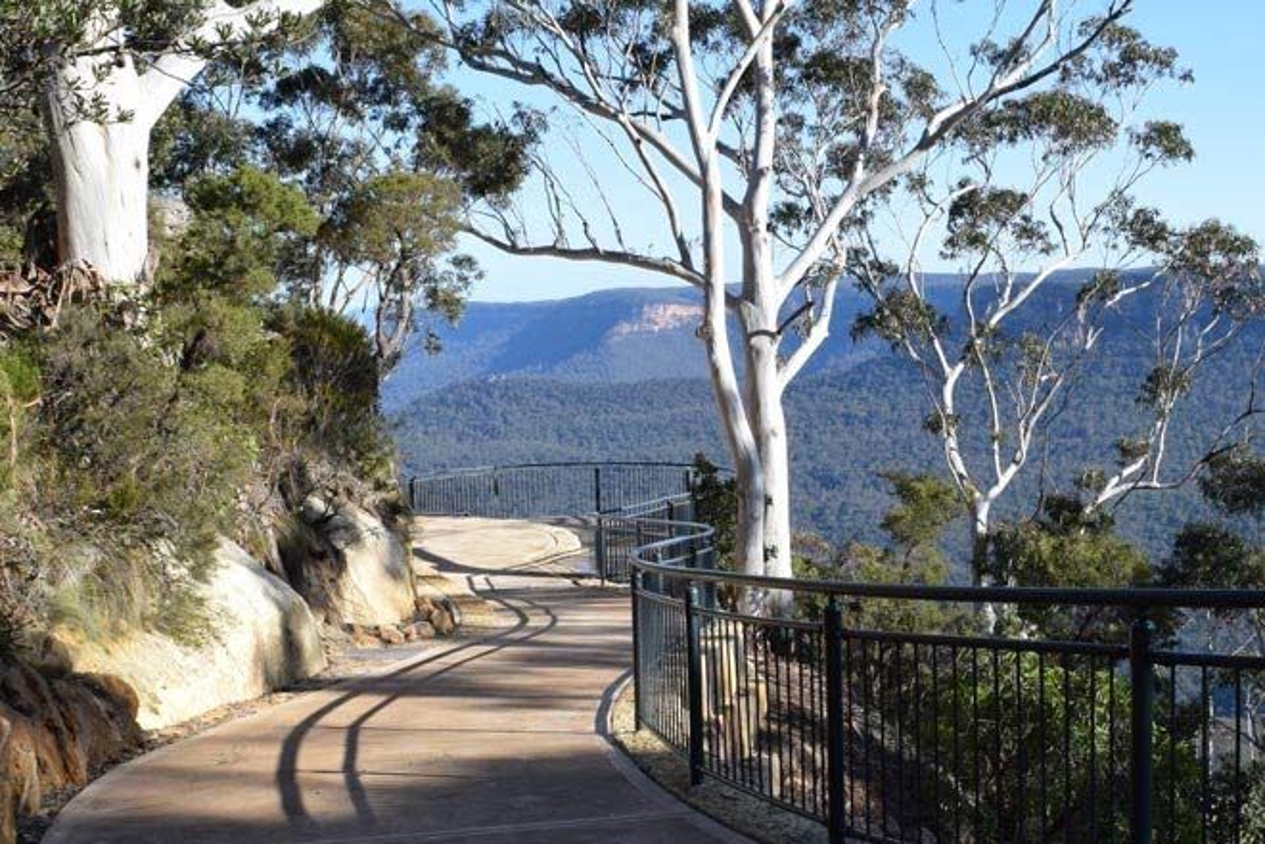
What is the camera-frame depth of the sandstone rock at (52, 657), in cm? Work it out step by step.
Edge pixels: (30, 657), (72, 657)
Actual size across the line of sight ≈ 22.7 cm
Size in pixels = 72 - 30 = 42 px
Focal length ≈ 1580 px
Depth = focal length * actual size / size in pixels = 1580 * 22.7 / 42 = 854.0 cm
